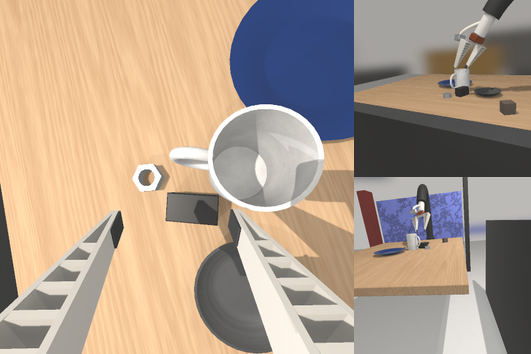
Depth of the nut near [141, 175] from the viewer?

230mm.

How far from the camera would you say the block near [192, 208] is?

188mm from the camera.

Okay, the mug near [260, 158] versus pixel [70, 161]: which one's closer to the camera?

The mug near [260, 158] sits closer.

